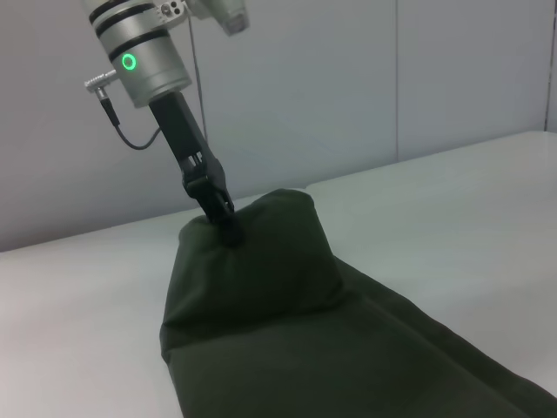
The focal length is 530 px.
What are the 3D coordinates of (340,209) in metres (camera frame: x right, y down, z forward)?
(0.089, -0.002, 0.815)

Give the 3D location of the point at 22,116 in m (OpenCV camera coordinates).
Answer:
(-0.376, -0.136, 0.767)

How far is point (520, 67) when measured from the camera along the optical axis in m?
1.11

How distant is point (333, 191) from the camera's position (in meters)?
0.91

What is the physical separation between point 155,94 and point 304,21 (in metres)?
0.49

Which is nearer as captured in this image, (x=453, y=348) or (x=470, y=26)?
(x=453, y=348)

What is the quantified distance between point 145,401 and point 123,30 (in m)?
0.31

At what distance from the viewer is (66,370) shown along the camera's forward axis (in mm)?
474

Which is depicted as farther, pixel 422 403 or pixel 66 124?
pixel 66 124

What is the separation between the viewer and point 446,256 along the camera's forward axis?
0.62 metres

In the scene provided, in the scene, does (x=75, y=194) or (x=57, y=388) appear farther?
(x=75, y=194)

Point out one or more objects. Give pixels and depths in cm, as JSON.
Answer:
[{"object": "shirt", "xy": [348, 349], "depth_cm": 46.2}, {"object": "pale wall", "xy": [348, 78], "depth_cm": 95.8}]

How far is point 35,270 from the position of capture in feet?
2.29

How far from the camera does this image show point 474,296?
1.747 ft

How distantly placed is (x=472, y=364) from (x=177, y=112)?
33.6cm

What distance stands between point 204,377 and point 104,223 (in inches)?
19.08

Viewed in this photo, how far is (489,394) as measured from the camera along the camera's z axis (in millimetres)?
394

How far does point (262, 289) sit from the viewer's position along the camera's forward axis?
21.09 inches
